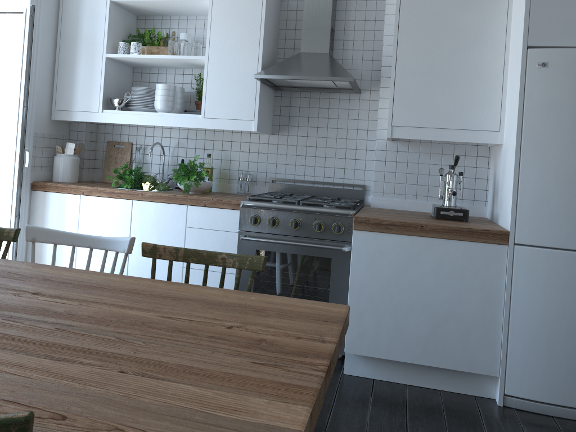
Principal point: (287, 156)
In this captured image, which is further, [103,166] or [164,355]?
[103,166]

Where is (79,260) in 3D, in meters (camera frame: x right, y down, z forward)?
(-1.44, 0.71, 3.42)

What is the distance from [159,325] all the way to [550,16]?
2327 mm

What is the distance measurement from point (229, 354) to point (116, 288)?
0.61 m

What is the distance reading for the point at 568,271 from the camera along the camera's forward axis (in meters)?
2.41

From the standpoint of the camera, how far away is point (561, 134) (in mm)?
2428

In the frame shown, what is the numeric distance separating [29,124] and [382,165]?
2439 mm

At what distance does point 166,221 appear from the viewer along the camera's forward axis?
10.7 ft

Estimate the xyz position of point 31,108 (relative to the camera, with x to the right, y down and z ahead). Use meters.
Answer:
(-1.77, -0.34, 3.42)

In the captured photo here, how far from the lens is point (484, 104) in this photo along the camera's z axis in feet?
9.29

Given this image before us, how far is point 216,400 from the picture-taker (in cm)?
90

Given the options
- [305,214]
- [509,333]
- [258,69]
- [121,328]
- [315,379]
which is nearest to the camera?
[315,379]

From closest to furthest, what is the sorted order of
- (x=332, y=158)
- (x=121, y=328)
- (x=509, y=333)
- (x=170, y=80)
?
(x=121, y=328), (x=509, y=333), (x=332, y=158), (x=170, y=80)

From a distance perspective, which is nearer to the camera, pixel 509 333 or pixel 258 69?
pixel 509 333

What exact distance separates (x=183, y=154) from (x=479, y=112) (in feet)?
7.05

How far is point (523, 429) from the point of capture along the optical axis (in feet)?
7.46

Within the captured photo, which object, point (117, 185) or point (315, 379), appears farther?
point (117, 185)

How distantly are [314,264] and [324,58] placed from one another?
1339mm

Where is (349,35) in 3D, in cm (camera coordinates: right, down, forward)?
(44, -87, 354)

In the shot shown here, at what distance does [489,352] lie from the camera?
2.50 m

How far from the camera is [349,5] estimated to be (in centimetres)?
354

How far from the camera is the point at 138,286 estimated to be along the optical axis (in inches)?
63.1

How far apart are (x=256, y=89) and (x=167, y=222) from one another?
1.06 metres
